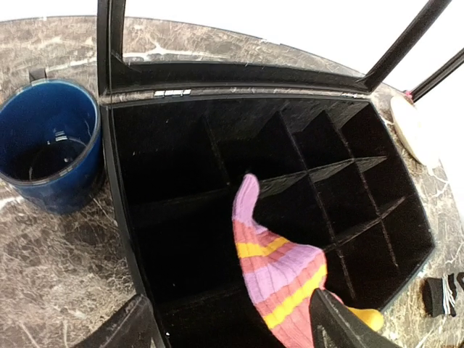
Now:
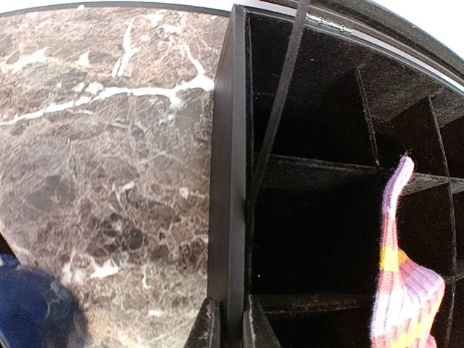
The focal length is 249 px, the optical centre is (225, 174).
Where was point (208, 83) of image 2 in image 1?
[162, 50]
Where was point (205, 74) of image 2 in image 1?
[160, 47]
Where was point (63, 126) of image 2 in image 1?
[83, 71]
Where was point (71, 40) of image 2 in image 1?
[78, 32]
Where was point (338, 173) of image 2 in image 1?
moved
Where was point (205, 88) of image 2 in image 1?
[161, 52]
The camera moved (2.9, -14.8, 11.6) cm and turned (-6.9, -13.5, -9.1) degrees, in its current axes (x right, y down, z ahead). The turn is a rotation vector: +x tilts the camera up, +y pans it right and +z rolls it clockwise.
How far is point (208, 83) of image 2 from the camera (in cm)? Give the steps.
In image 1: (162, 50)
Lens distortion: too large to triangulate
Depth by eye ≈ 18.2 cm
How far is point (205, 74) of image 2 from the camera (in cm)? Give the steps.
In image 1: (160, 47)
Lens distortion: too large to triangulate
Depth by eye ≈ 18.4 cm
